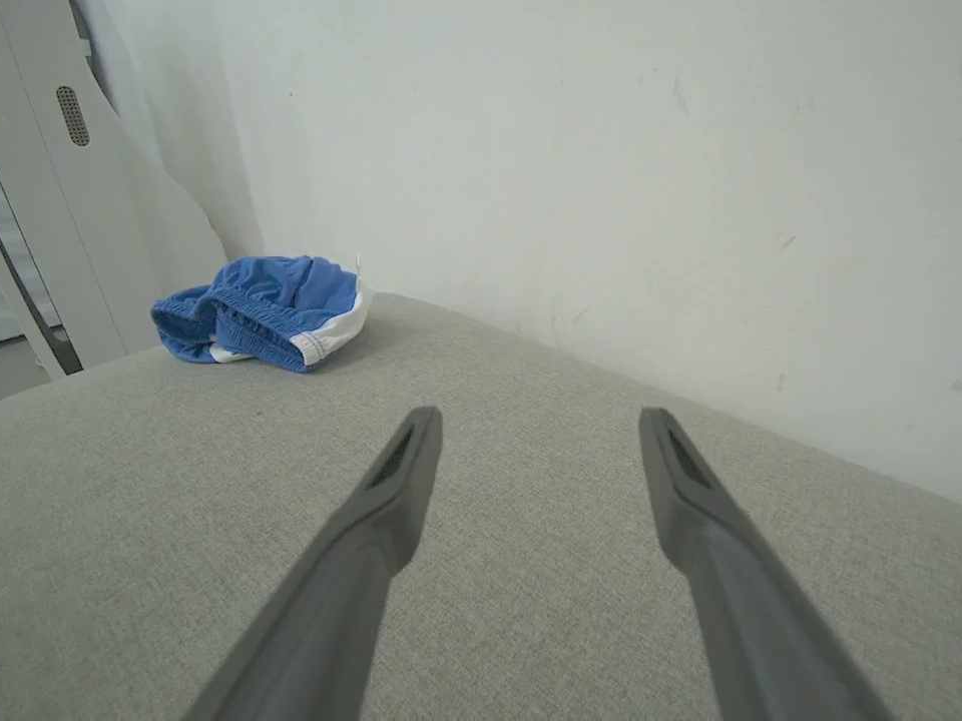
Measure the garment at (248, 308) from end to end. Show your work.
Physical size: about 17.4 cm
Edge pixels: (158, 300), (365, 320)
Size in the image = sqrt((365 - 158)^2 + (320 - 300)^2) = 208 px
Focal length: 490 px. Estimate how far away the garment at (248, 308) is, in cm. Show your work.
Depth = focal length * physical size / size in the image = 490 * 17.4 / 208 = 41.0 cm
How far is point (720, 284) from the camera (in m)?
0.464
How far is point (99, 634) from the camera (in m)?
0.204
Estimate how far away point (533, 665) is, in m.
0.195
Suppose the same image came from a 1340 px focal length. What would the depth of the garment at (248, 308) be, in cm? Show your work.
Depth = focal length * physical size / size in the image = 1340 * 17.4 / 208 = 112.1 cm
